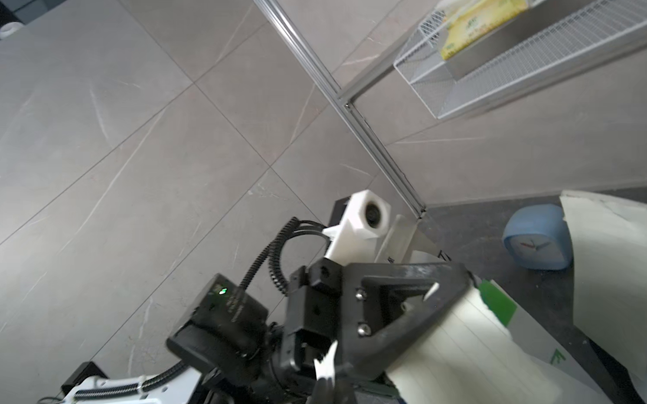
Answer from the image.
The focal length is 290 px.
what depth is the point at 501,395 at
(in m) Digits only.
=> 0.112
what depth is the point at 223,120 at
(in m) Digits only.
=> 0.759
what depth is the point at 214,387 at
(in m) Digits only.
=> 0.214
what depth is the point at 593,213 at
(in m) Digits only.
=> 0.221
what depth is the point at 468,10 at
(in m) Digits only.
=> 0.401
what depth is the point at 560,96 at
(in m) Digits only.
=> 0.502
